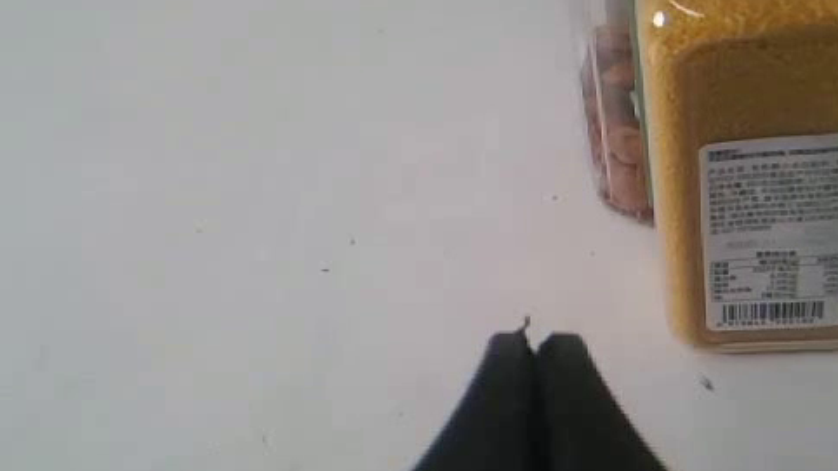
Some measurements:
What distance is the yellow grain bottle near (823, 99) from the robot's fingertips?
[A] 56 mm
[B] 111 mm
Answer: B
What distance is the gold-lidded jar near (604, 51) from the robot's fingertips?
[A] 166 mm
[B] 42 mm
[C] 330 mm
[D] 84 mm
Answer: A
